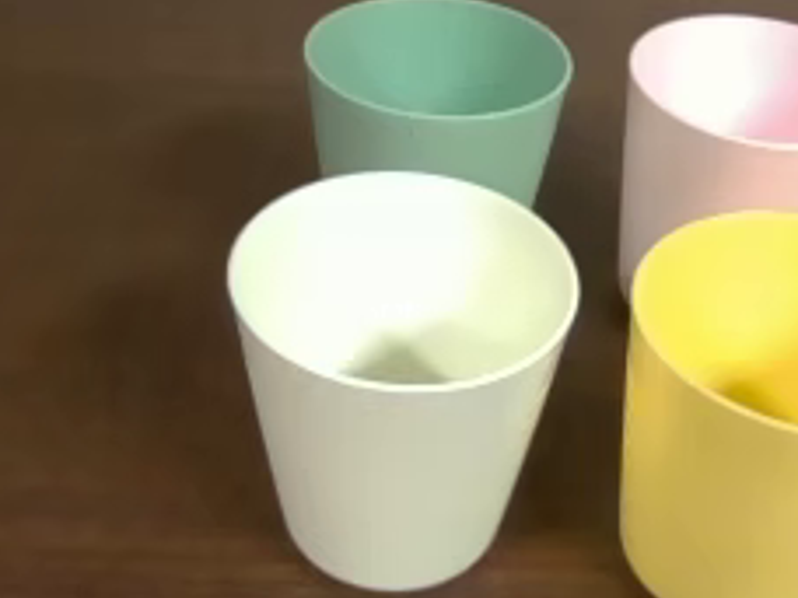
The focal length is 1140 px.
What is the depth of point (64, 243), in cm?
39.7
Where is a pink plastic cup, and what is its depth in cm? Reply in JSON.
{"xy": [764, 103], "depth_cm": 36.2}
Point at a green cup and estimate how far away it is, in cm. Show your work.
Pixel: (435, 68)
Opposite edges: (308, 72), (557, 110)
Span in pixels = √((557 - 308)² + (110 - 72)²) = 252 px
Physical span ≈ 7.6 cm
Distance = focal length × physical span / span in pixels = 1140 × 7.6 / 252 = 34.4 cm
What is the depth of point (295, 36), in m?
0.522
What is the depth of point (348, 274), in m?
0.293
